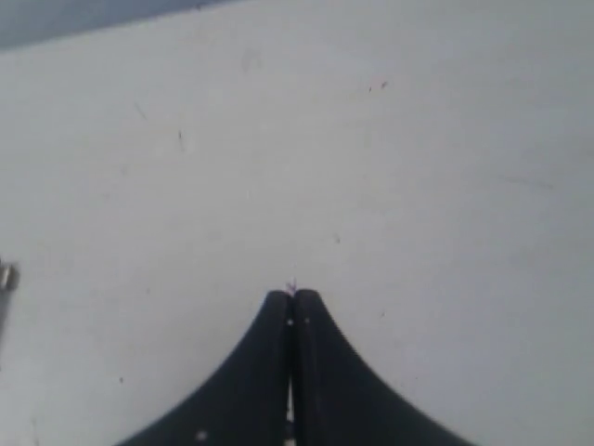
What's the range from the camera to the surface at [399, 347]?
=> 0.304 m
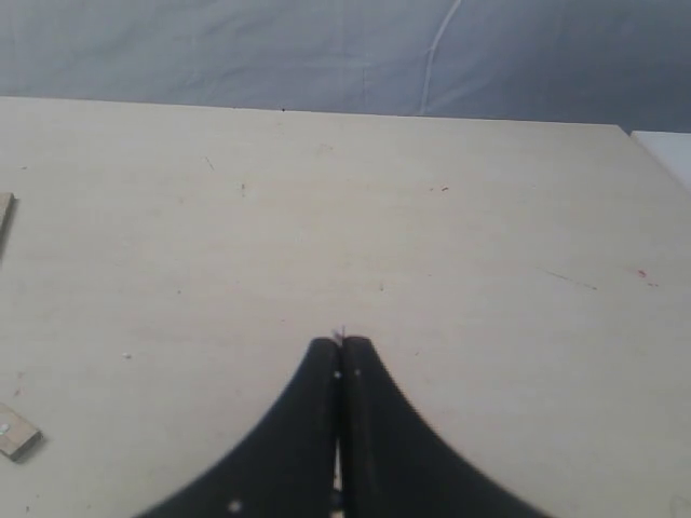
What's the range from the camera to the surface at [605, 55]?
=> 0.743 m
